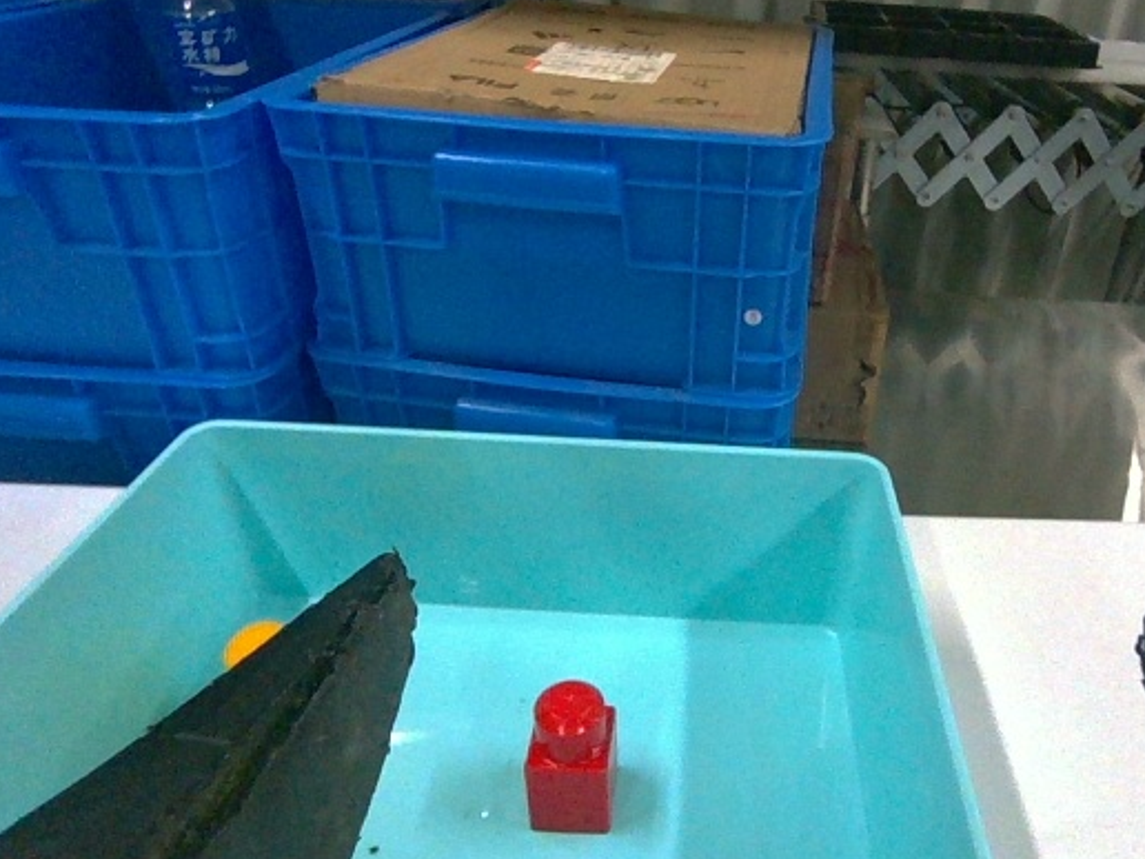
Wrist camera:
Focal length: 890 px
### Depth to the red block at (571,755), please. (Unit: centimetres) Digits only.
32.3

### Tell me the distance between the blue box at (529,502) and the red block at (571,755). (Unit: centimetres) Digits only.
12.5

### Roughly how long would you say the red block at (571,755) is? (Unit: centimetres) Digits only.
6.0

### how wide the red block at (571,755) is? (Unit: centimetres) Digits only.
3.1

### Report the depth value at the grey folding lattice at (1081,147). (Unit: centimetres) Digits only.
137.0

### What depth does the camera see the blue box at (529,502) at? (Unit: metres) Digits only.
0.412

